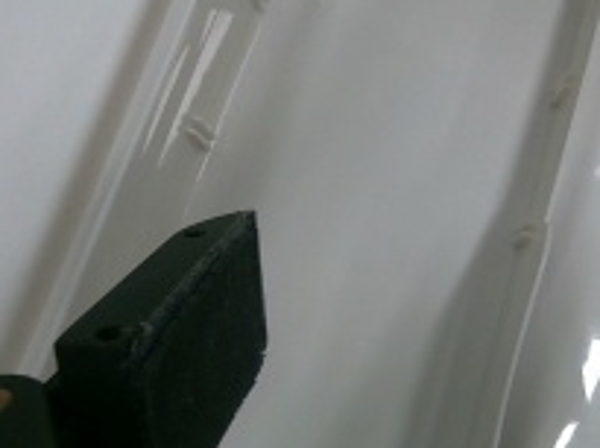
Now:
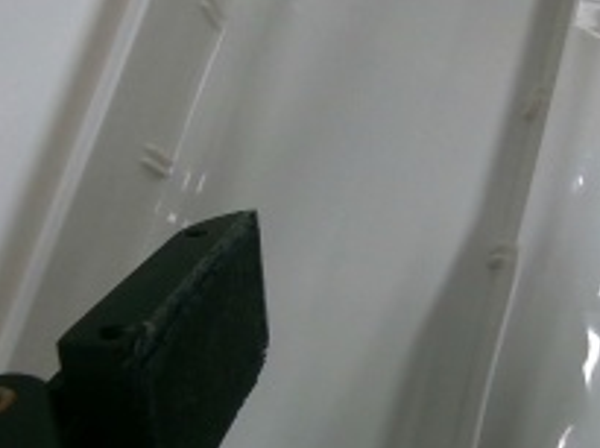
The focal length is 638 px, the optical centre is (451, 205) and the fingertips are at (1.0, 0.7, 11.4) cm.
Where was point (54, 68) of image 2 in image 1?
[110, 42]
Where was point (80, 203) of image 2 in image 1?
[131, 170]
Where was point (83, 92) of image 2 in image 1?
[137, 64]
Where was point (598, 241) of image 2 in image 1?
out of view
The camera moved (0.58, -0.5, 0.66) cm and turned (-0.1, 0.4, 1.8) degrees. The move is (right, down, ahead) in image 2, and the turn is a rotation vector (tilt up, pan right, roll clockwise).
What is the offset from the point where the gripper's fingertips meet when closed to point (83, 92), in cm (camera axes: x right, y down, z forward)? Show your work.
Same point in image 1: (137, 64)
Lens distortion: small
With the camera's turn undone = (137, 64) rotated by (0.1, -0.4, -1.8) degrees = (127, 72)
Parallax in x = 127 - 83 = 44 px
Pixels from centre = 127 - 451 = -324 px
Depth = (focal length * move right - pixels from centre * move ahead) / parallax = (638 * 0.58 - (-324) * 0.66) / 44 = (370.04 - (-213.84)) / 44 = 583.88 / 44 = 13.3 cm
Right of the camera = (x - centre x) * depth / focal length = (83 - 451) * 13.3 / 638 = -7.7 cm
Down from the camera = (y - centre y) * depth / focal length = (92 - 205) * 13.3 / 638 = -2.4 cm
From the fingertips = (right, down, depth) - fingertips = (-7.7, -2.4, 13.3) - (1.0, 0.7, 11.4) = (-8.7, -3.1, 1.9) cm
Between the fingers? no
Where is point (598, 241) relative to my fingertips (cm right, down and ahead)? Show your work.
Same point in image 1: out of view, so can't triangulate
Estimated depth ≈ 15.6 cm
Right of the camera = (x - centre x) * depth / focal length = (598 - 451) * 15.6 / 638 = 3.6 cm
Down from the camera = (y - centre y) * depth / focal length = (241 - 205) * 15.6 / 638 = 0.9 cm
From the fingertips = (right, down, depth) - fingertips = (3.6, 0.9, 15.6) - (1.0, 0.7, 11.4) = (2.6, 0.2, 4.2) cm
Between the fingers? no
